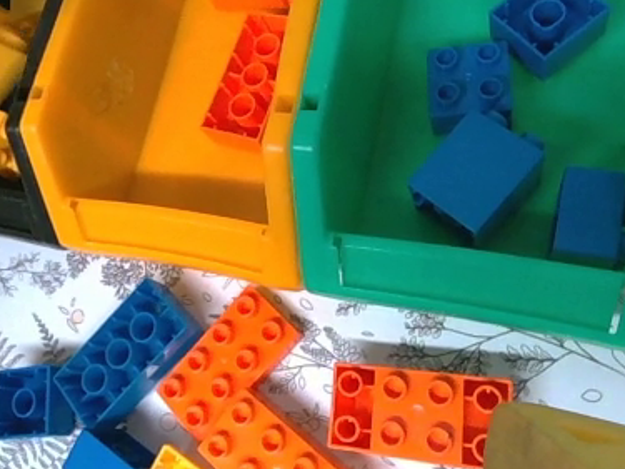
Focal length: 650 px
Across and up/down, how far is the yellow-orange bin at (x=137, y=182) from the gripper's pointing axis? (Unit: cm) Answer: left by 4.1cm, down by 6.7cm
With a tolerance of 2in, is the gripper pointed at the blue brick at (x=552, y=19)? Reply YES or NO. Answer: NO
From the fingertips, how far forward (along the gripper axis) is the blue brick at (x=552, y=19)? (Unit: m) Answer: about 0.197m
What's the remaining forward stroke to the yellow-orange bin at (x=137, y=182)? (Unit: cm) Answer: about 23.6cm
